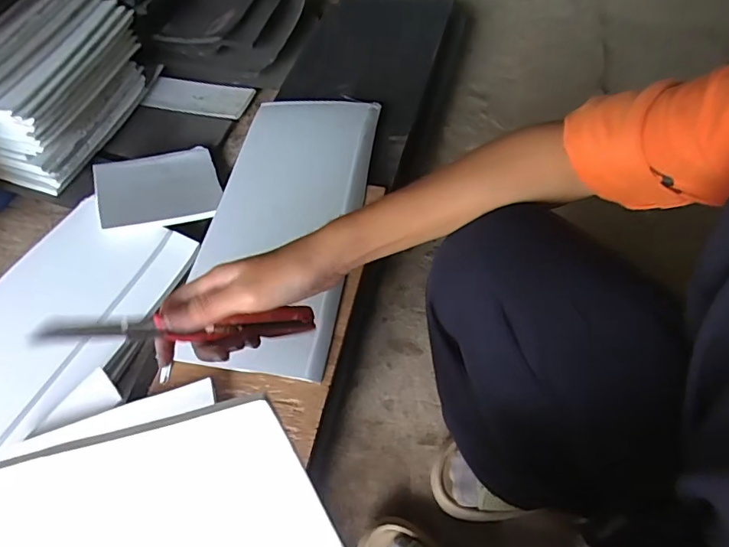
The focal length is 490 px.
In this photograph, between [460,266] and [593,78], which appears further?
[593,78]

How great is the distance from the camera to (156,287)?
0.762 meters

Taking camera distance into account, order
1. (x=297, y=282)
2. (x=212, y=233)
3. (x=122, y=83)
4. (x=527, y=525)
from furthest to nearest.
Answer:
(x=122, y=83) → (x=212, y=233) → (x=527, y=525) → (x=297, y=282)

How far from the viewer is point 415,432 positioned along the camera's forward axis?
0.656 metres

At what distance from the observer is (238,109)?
0.967 meters

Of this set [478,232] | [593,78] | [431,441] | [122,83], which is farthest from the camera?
[593,78]

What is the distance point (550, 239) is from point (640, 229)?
0.206 ft

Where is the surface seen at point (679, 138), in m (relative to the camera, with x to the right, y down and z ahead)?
(0.177, -0.076, 0.281)

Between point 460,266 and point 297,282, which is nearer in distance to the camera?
point 297,282

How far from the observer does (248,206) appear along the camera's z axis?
813mm

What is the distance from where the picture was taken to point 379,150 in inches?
31.47

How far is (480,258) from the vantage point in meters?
0.366

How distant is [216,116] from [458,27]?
54.8cm

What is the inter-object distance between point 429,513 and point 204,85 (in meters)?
0.884

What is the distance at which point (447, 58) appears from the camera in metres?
1.023

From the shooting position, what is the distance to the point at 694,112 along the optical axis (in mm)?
277

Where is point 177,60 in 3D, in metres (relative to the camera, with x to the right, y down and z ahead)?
(-0.376, -0.428, 0.987)

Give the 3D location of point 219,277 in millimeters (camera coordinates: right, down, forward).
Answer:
(-94, 3, 320)

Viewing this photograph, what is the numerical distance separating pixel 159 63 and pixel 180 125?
0.145 meters

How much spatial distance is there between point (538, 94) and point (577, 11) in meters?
0.367

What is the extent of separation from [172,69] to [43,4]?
27.2cm

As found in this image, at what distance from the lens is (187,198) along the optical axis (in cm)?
81.0

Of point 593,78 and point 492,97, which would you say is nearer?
point 492,97
